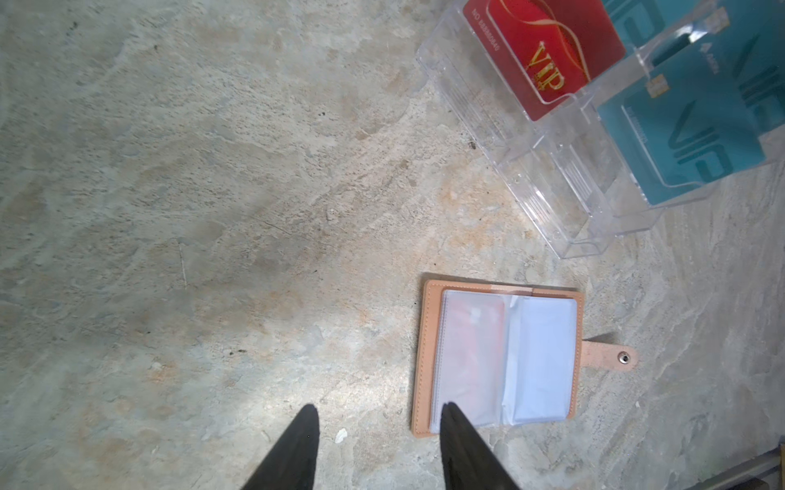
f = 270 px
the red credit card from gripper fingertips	232 mm.
